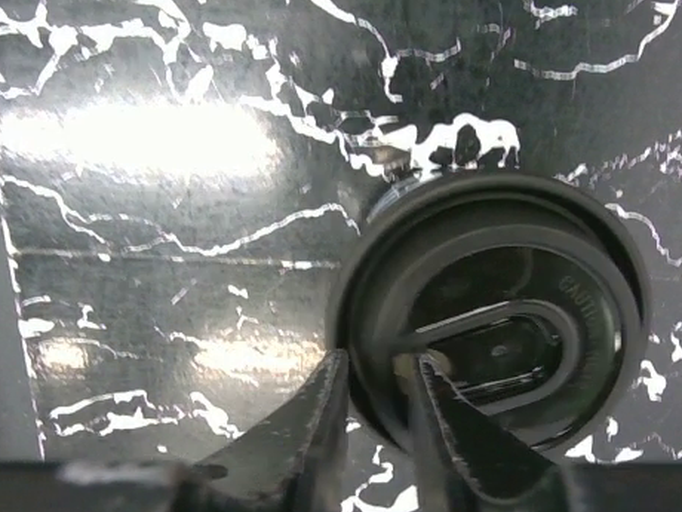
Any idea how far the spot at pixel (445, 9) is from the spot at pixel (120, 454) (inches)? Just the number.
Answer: 9.4
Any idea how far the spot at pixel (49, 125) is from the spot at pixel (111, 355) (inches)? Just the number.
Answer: 3.8
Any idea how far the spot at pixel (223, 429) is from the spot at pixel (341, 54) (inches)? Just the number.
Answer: 6.8
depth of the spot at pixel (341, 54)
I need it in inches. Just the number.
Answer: 8.7
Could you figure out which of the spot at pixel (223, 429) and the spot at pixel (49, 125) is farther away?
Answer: spot at pixel (223, 429)
